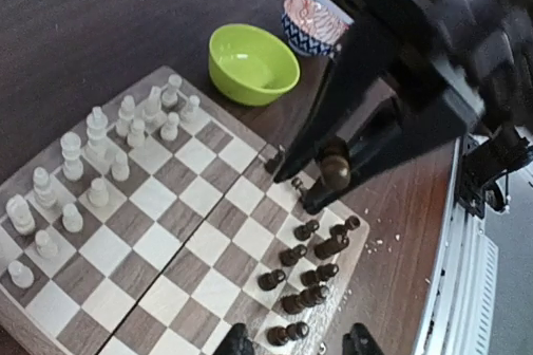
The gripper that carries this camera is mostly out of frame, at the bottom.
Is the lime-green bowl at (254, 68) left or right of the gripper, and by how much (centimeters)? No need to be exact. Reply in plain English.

The left-right offset of the lime-green bowl at (254, 68) with respect to the end effector is 6 cm left.

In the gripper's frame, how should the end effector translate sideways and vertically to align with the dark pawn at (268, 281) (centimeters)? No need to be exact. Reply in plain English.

To center the dark pawn at (268, 281) on the tool axis, the gripper moves 2 cm left and 12 cm down.

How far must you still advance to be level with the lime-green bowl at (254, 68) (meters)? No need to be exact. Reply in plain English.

The lime-green bowl at (254, 68) lies ahead of the gripper tips, along the gripper axis, by 0.38 m.

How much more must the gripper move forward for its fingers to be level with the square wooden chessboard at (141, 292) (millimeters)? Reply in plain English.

Looking down the gripper's axis, the fingertips are behind the square wooden chessboard at (141, 292) by 105 mm.

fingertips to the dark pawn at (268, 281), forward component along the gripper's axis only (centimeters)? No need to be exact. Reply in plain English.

Counting only the direction the gripper points, the dark pawn at (268, 281) is ahead of the jaw tips by 14 cm.

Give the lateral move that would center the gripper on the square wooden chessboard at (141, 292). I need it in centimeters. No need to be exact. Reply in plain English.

Measured sideways from the fingers, the position of the square wooden chessboard at (141, 292) is 12 cm left.

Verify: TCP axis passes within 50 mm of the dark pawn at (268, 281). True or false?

false

